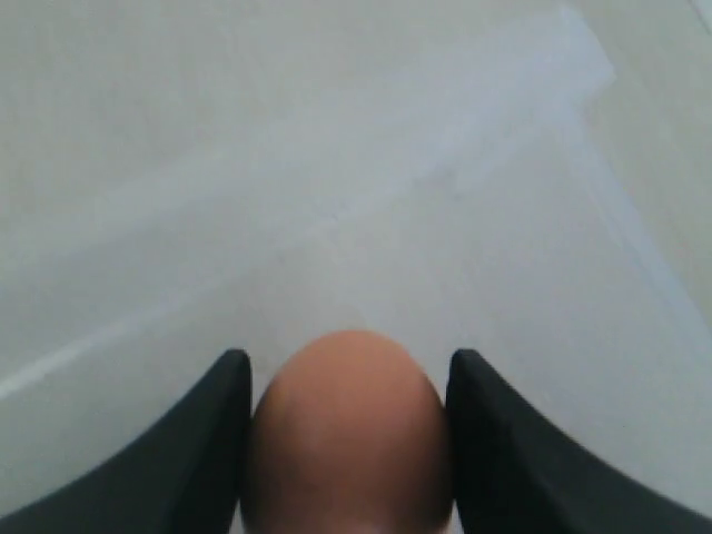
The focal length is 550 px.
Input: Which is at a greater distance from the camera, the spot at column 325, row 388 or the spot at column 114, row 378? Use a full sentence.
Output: Of the spot at column 325, row 388 and the spot at column 114, row 378, the camera is farther from the spot at column 114, row 378.
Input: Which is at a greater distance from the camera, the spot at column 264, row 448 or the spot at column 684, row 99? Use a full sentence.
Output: Of the spot at column 264, row 448 and the spot at column 684, row 99, the camera is farther from the spot at column 684, row 99.
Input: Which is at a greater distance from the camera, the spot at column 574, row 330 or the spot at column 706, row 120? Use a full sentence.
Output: Of the spot at column 574, row 330 and the spot at column 706, row 120, the camera is farther from the spot at column 706, row 120.
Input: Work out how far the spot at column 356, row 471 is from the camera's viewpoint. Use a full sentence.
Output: The range from the camera to the spot at column 356, row 471 is 9.0 centimetres.
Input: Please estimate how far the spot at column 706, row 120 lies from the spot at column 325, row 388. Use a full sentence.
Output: The distance separating the spot at column 706, row 120 and the spot at column 325, row 388 is roughly 23.1 centimetres.
